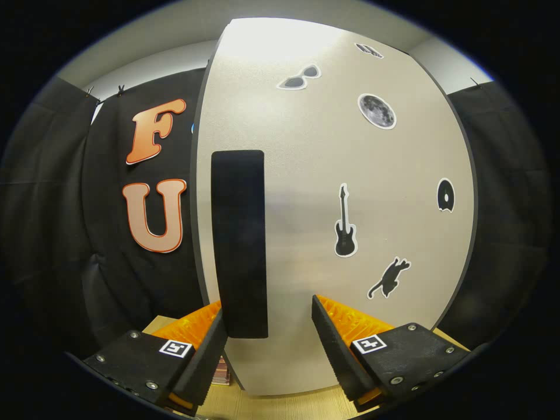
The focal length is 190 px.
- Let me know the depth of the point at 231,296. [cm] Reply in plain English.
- That's 10.5 cm.
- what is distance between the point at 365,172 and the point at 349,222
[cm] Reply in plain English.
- About 5.1 cm, straight-line.
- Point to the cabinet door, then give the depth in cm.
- 337,192, 14.4 cm
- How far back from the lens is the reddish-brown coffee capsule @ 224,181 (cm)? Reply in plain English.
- This image doesn't seem to have a reddish-brown coffee capsule in it.
